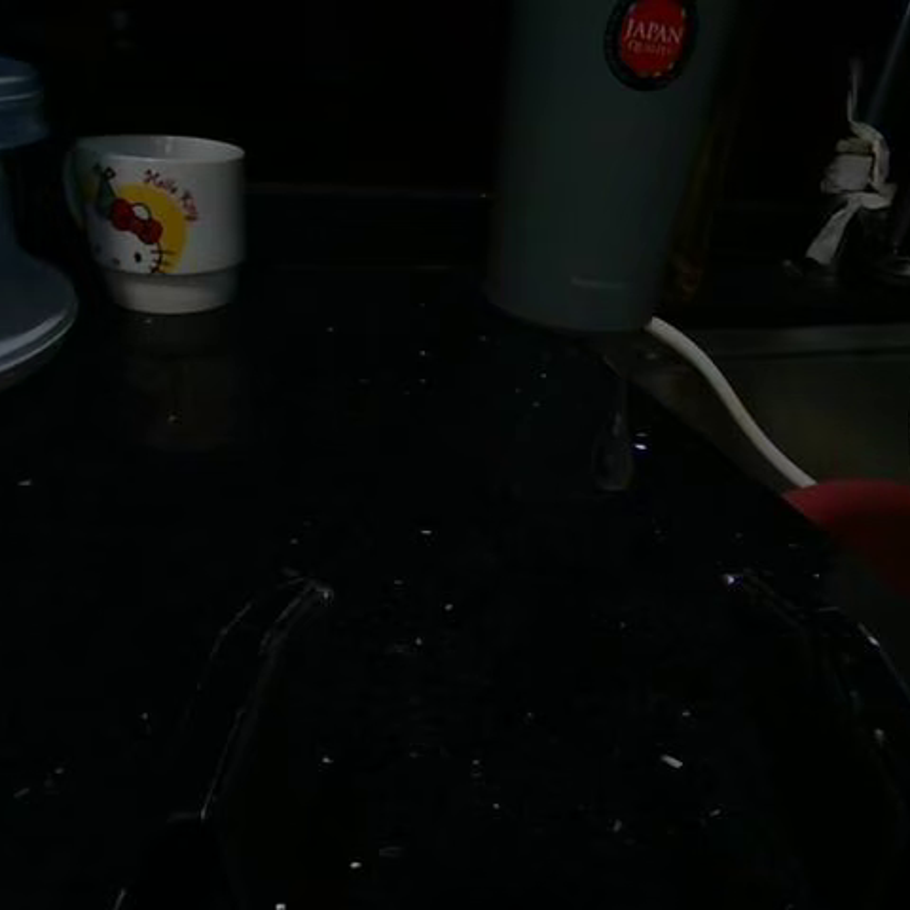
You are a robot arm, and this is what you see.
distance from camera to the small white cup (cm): 38.1
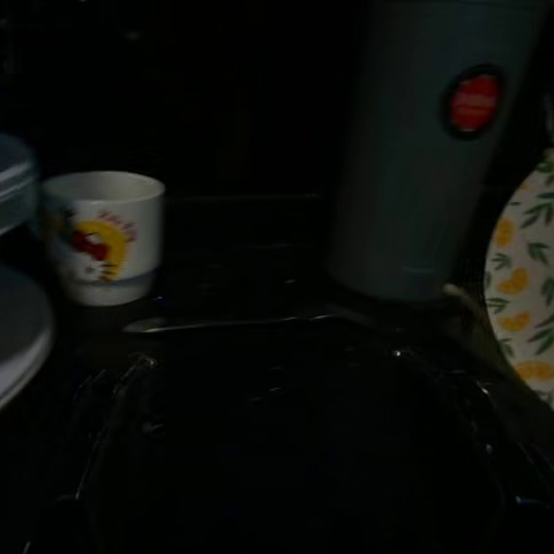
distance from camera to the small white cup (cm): 30.2
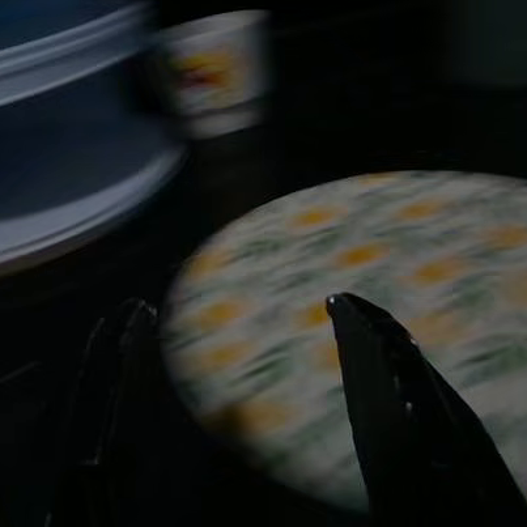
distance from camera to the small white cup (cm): 39.6
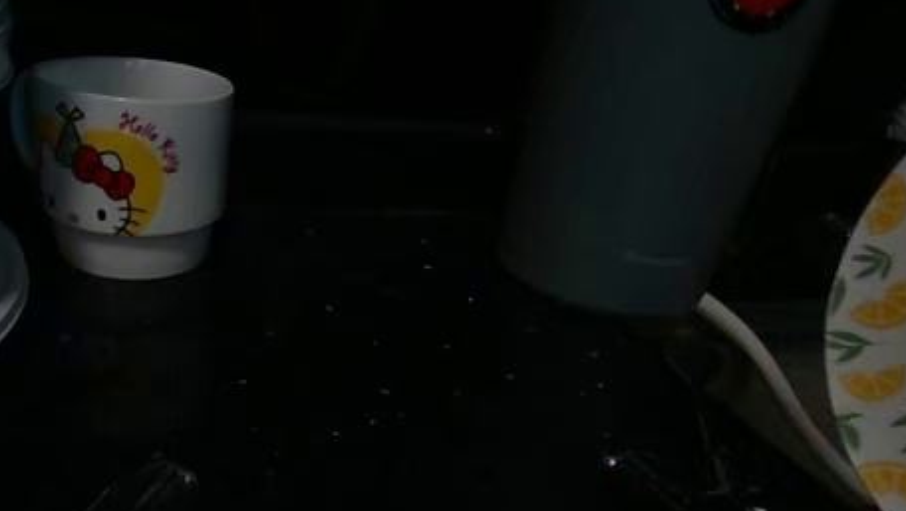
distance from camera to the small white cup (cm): 31.9
